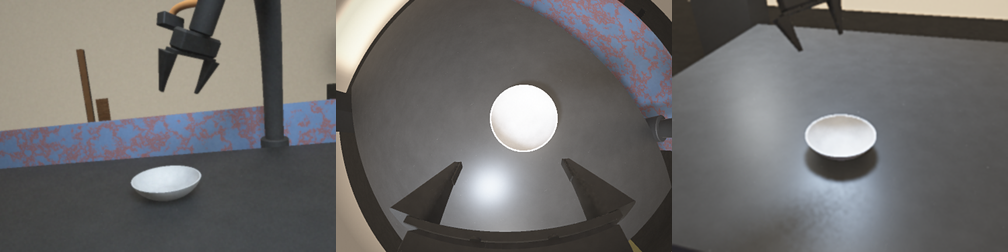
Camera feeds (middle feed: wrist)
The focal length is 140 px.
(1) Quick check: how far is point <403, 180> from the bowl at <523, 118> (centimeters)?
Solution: approximately 50.1 cm
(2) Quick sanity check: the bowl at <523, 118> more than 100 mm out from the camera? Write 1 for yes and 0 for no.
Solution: 1
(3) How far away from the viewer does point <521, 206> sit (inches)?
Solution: approximately 12.6 in
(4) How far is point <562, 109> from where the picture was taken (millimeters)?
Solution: approximately 325 mm
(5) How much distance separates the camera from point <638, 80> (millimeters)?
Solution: approximately 367 mm
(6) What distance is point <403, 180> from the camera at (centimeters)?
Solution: approximately 40.4 cm
